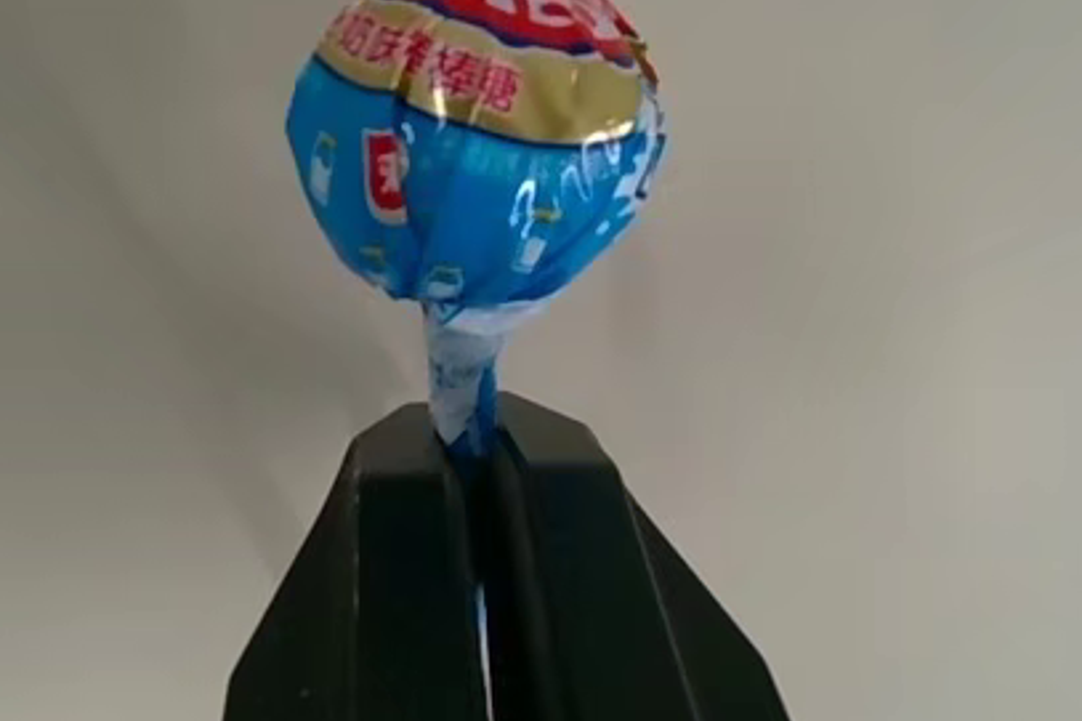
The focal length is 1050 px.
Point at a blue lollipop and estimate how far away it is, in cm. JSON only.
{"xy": [477, 137], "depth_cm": 7.2}
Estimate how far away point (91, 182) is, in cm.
10.4
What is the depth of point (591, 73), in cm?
7.5
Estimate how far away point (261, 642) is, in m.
0.07
